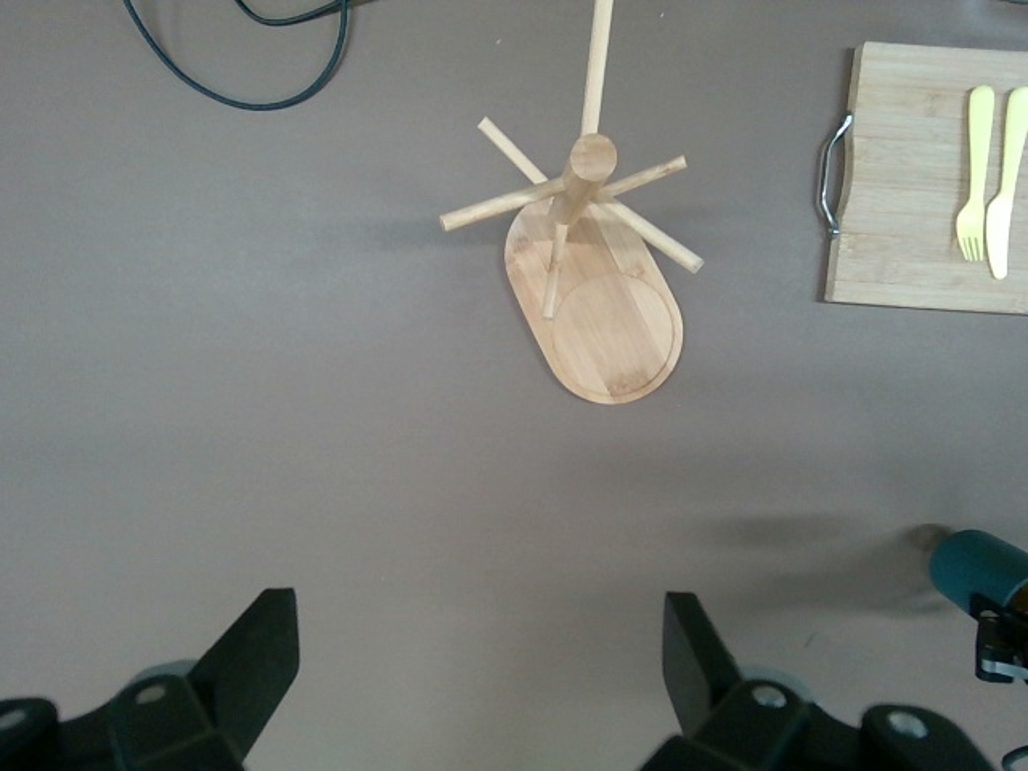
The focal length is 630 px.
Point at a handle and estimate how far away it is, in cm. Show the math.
Pixel: (983, 97)
Edge pixels: (981, 85), (981, 198)
Size in pixels = 198 - 85 = 113 px
Real size ≈ 10.1 cm
Depth = focal length * real size / size in pixels = 630 * 10.1 / 113 = 56.3 cm
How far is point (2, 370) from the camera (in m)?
0.619
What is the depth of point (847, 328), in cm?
62.4
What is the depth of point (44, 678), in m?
0.663
